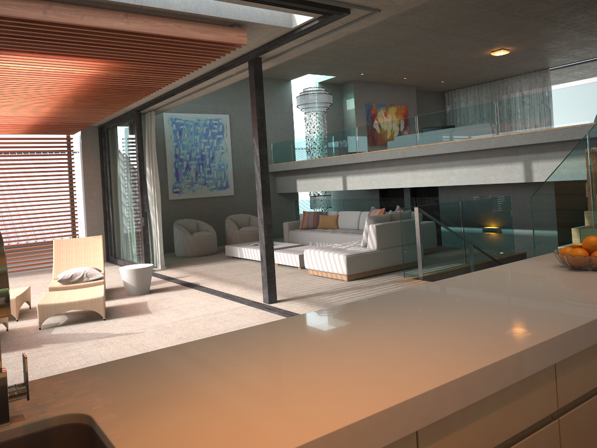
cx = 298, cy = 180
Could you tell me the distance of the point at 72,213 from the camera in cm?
1096

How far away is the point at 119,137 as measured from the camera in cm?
1010

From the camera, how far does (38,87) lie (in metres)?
6.18

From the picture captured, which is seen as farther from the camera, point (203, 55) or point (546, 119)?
point (546, 119)

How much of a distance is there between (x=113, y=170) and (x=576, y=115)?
27.6ft

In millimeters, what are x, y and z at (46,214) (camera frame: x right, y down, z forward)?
(-7048, 956, 14401)

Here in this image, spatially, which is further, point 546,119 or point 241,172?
point 241,172

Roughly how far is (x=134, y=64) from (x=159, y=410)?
15.7 feet

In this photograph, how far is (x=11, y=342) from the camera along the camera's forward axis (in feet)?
17.3

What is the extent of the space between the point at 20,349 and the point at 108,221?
644 cm

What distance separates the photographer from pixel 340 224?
11010 millimetres

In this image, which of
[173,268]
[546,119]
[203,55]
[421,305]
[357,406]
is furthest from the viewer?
[173,268]

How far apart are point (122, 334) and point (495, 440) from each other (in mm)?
4637

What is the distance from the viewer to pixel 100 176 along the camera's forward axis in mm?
11245

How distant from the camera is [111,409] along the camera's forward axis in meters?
1.20

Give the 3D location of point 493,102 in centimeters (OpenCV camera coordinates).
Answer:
(316, -127, 835)

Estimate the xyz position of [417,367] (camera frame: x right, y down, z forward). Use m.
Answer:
(0.31, 0.49, 1.34)

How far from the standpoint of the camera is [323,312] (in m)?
1.97

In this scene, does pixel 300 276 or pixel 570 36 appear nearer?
pixel 300 276

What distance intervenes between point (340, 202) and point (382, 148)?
2.49m

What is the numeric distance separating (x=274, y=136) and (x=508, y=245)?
709 centimetres

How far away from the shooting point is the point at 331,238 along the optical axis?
10.1 metres

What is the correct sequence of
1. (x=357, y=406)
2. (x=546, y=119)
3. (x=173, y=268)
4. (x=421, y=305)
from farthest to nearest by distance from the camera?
1. (x=173, y=268)
2. (x=546, y=119)
3. (x=421, y=305)
4. (x=357, y=406)
